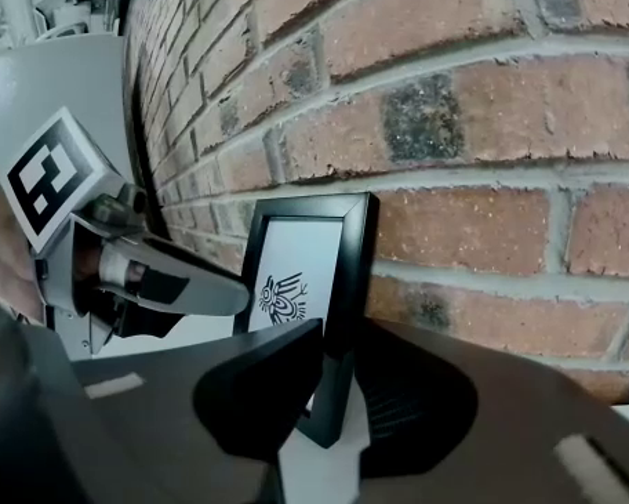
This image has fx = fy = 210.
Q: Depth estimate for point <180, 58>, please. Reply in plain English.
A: Point <180, 58> appears at a camera distance of 22.3 cm.
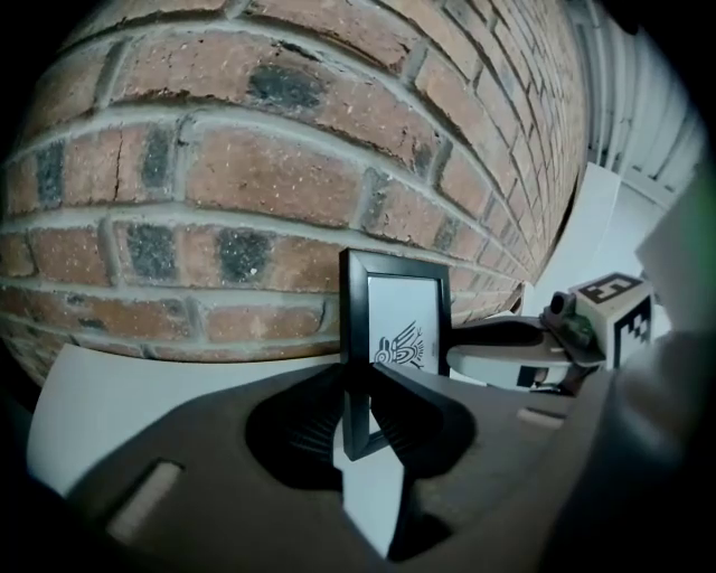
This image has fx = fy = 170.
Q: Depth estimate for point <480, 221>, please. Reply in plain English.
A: Point <480, 221> appears at a camera distance of 19.7 cm.
